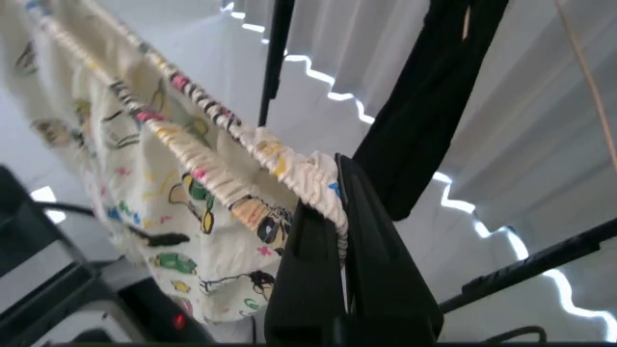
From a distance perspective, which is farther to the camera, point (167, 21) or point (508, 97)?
point (167, 21)

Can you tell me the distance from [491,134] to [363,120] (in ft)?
1.903

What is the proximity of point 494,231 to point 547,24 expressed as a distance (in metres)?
0.789

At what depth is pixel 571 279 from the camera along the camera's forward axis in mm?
1175

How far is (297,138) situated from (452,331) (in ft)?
3.141

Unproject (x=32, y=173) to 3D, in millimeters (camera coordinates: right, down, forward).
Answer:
(-947, 11, 1061)

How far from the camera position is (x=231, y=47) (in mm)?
1694

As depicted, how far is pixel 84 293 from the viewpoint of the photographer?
486 millimetres

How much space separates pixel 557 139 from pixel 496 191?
0.306 meters

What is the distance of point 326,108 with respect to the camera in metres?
1.575

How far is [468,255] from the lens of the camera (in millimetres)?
1237

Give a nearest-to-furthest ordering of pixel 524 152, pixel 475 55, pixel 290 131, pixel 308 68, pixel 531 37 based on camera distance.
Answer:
pixel 475 55
pixel 531 37
pixel 524 152
pixel 290 131
pixel 308 68

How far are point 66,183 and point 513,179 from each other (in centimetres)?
161.0

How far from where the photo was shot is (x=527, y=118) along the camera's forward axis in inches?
40.97

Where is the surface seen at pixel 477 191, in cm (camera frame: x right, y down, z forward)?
(70.9, 8.4, 130.0)

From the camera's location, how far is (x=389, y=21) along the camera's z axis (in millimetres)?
1262

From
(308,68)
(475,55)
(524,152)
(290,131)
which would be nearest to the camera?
(475,55)

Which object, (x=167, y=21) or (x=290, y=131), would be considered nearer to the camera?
(x=290, y=131)

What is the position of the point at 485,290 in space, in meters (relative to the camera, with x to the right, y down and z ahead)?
(0.351, 0.237, 0.613)

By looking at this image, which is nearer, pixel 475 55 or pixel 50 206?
pixel 475 55

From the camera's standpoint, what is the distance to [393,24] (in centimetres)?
125.0

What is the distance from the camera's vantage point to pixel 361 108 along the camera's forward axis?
5.220 feet

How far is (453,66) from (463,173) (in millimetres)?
1123
